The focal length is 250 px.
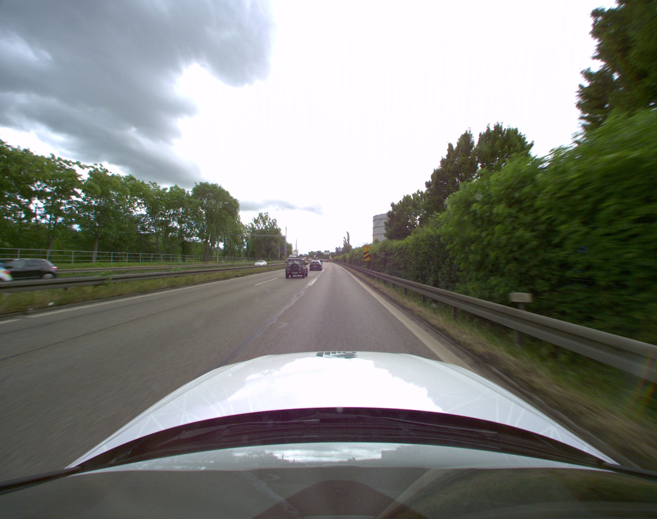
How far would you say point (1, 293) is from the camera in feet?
22.7

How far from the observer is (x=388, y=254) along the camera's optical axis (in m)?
16.4

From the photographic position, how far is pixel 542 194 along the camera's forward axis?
356cm

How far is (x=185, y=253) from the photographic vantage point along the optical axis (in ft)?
160

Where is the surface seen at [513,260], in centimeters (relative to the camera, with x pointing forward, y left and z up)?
(461, -337, -5)

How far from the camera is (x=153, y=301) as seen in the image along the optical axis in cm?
938

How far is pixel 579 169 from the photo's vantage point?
3.16 metres

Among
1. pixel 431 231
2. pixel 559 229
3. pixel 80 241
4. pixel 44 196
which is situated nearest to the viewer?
pixel 559 229

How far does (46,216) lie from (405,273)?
3747 centimetres

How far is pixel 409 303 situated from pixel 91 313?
31.0ft

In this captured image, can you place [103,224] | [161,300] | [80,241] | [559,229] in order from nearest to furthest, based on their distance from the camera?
[559,229] < [161,300] < [103,224] < [80,241]

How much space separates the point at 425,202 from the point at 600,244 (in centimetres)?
1719

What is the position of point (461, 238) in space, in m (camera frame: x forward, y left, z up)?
(5.68, -2.96, 0.44)

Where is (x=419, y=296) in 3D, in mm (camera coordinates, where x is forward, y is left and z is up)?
(8442, -2951, -1319)

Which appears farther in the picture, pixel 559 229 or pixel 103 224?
pixel 103 224

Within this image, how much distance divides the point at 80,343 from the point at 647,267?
27.8 feet

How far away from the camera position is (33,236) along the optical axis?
2455 centimetres

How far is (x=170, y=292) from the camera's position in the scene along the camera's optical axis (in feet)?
40.0

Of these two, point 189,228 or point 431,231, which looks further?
point 189,228

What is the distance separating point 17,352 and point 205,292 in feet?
26.0

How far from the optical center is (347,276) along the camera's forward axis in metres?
22.3

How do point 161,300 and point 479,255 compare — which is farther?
point 161,300

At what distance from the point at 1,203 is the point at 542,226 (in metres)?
35.5
